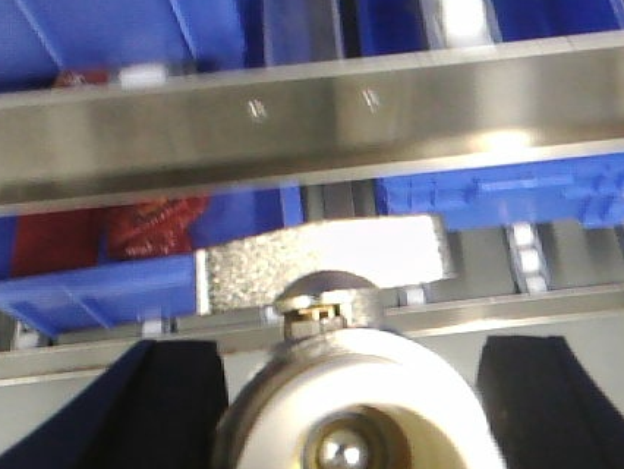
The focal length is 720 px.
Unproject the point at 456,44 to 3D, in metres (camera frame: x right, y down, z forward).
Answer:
(0.078, -0.103, 0.385)

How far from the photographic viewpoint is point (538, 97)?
1.262 feet

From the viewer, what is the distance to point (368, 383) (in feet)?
0.320

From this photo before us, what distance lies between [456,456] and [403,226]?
7.6 cm

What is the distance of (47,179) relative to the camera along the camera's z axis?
1.323ft

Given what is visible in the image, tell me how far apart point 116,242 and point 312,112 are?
0.606 meters

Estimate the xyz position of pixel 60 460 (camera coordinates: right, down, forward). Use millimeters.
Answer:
(-27, 24, 82)

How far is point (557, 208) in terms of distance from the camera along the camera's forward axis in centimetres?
84.5

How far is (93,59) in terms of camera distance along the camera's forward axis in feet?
1.338

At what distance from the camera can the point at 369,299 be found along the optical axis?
0.111 m

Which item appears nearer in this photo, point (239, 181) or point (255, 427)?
point (255, 427)

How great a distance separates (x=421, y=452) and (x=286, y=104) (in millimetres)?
287

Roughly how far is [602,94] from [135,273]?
0.595m

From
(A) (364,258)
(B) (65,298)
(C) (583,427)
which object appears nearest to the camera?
(C) (583,427)

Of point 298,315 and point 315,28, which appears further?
point 315,28

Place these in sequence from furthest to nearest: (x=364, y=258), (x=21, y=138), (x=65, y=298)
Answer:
(x=65, y=298)
(x=21, y=138)
(x=364, y=258)

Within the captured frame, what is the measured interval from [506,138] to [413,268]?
26.5cm

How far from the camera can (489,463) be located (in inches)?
3.52

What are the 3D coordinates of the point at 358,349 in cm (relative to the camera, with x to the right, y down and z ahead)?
(0.6, 1.6, 10.1)

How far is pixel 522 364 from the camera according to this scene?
0.099 m

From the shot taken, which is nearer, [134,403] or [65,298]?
[134,403]

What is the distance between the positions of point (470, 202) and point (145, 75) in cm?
56.9

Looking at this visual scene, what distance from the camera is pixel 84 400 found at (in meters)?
0.094
